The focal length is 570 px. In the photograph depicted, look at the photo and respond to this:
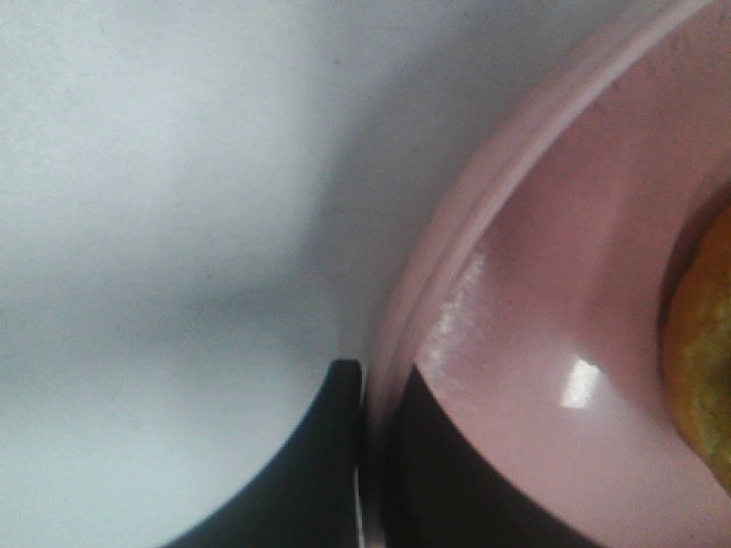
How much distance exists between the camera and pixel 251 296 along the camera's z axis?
119mm

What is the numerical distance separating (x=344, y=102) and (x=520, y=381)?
0.232 ft

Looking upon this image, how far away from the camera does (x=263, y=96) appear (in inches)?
4.14

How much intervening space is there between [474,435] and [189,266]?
7.2 cm

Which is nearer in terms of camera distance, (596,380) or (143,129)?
(143,129)

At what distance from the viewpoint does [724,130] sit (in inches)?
4.51

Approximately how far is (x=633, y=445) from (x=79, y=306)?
0.127 meters

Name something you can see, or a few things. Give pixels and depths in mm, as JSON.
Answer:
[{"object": "burger", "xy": [704, 341], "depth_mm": 119}, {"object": "pink plate", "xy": [548, 285], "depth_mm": 120}]

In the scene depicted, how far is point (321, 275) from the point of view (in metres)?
0.121

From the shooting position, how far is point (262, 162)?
0.359 feet

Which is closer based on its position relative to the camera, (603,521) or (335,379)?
(335,379)

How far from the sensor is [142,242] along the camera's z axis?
10.9cm

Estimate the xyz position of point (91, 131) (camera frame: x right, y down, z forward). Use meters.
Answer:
(-0.047, -0.021, 0.100)

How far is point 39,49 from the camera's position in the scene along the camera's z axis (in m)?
0.093

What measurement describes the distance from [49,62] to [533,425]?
12.0 cm

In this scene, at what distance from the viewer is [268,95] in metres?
0.105

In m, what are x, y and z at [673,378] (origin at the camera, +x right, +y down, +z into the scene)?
(0.067, 0.027, 0.126)
